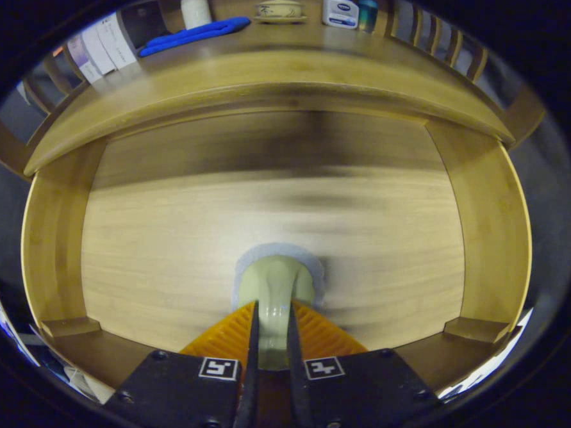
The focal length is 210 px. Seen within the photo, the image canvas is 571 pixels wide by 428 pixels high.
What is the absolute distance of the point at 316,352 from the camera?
2.87 inches

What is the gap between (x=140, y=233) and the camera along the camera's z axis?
0.177m

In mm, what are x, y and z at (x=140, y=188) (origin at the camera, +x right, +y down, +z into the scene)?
(-164, -36, 191)

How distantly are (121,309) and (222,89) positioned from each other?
256mm

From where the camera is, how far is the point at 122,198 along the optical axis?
0.188 metres

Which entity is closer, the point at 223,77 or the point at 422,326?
the point at 223,77

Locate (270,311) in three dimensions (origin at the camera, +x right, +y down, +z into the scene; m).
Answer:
(-0.008, 0.067, 0.111)

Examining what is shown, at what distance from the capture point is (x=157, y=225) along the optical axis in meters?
0.180

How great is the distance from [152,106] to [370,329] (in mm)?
259

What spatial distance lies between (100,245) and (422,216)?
36.7 cm

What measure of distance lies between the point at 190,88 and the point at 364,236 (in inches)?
7.35

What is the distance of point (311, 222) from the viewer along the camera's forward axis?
0.182m

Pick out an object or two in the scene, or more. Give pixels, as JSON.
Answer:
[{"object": "small teal container", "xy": [368, 14]}, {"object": "thin greyish ring", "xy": [307, 257]}, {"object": "white bottle", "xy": [196, 9]}, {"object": "saucer", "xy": [279, 20]}]

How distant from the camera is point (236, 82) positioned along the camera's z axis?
0.292ft

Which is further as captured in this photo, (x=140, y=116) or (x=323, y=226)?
(x=323, y=226)

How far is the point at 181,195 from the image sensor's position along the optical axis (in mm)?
189

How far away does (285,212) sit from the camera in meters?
0.185
